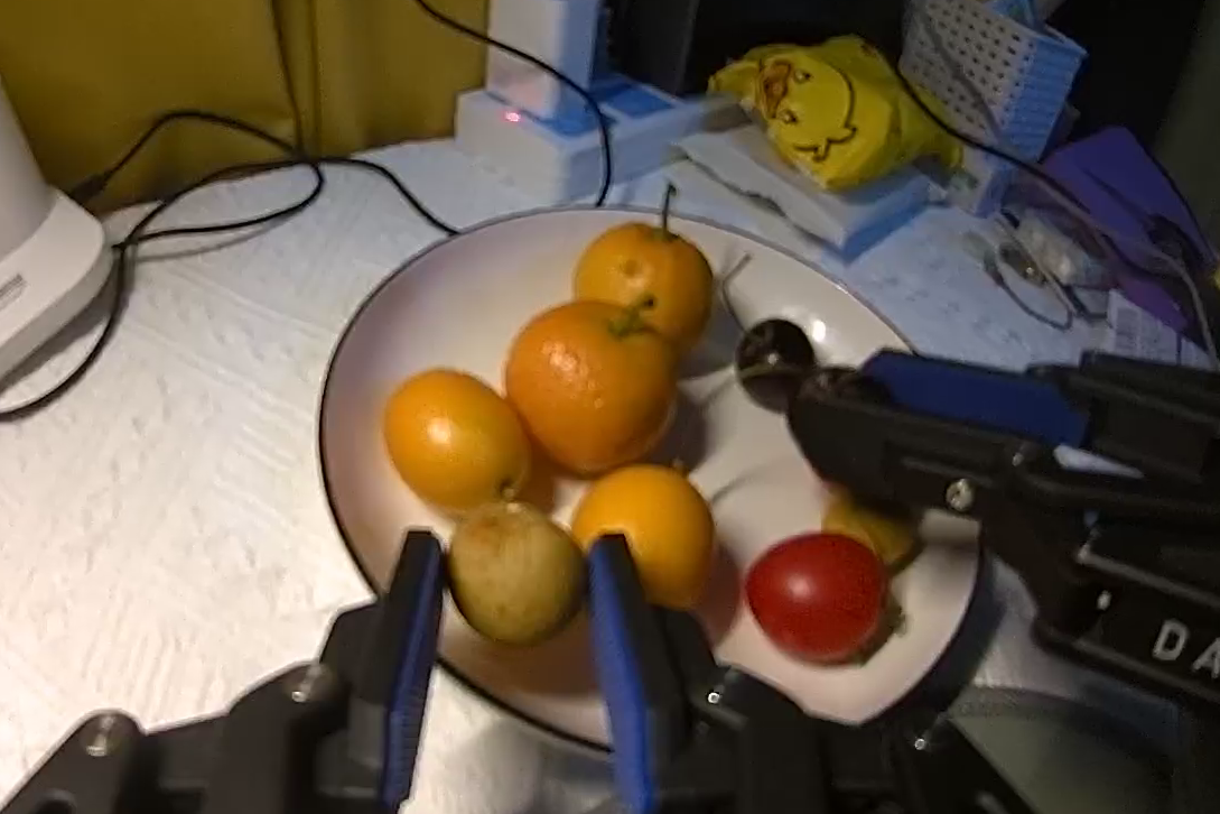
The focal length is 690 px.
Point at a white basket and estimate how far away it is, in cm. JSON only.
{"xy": [988, 54], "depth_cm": 30.3}
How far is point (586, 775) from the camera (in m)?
0.13
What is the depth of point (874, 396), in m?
0.14
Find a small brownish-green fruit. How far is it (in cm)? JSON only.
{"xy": [518, 589], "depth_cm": 11.1}
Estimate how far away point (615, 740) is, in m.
0.08
